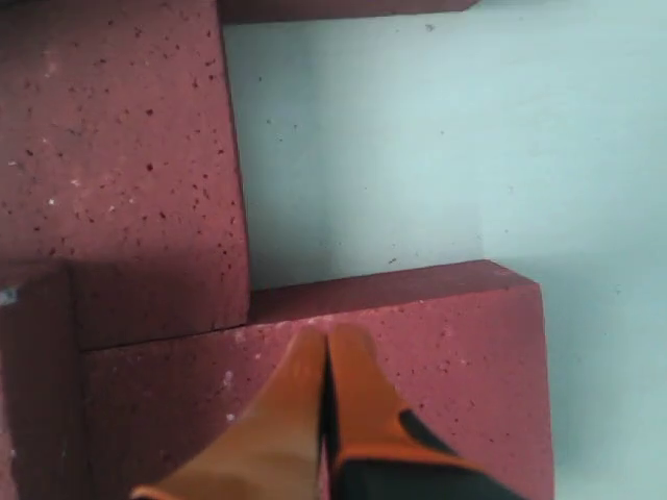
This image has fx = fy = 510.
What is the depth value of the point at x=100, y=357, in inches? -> Approx. 7.1 inches
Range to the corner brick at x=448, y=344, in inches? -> Approx. 7.9 inches
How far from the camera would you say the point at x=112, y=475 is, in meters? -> Approx. 0.187 meters
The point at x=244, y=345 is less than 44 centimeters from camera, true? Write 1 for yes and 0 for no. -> 1
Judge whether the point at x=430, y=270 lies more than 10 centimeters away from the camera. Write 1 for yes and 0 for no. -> 1
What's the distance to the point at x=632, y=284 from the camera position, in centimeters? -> Approx. 26.4 centimeters
